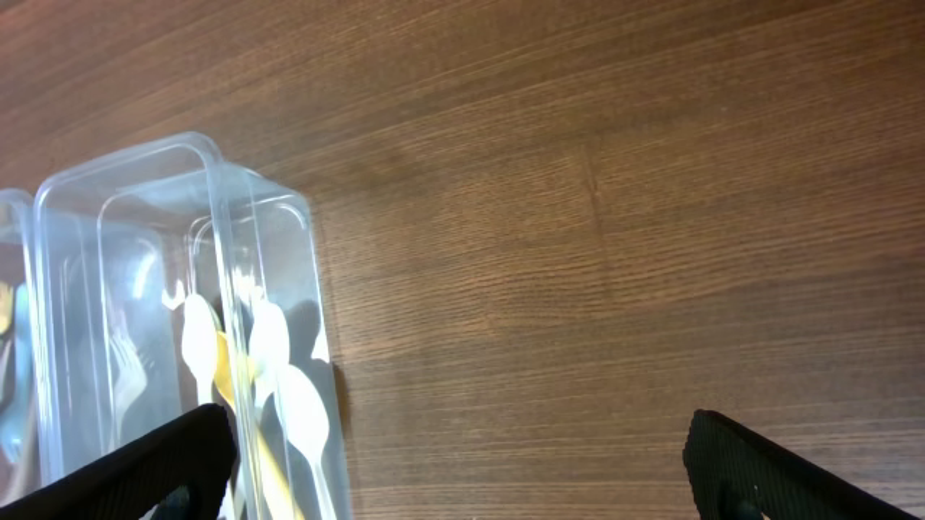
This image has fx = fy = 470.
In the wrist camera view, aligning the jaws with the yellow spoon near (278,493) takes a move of 5 inches left and 8 inches down.
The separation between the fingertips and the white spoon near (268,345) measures 11 inches.
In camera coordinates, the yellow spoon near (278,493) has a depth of 12 inches.
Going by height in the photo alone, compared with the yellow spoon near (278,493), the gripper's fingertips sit higher.
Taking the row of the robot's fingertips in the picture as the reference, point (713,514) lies below it.
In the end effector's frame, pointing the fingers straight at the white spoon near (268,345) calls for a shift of 5 inches left and 5 inches down.
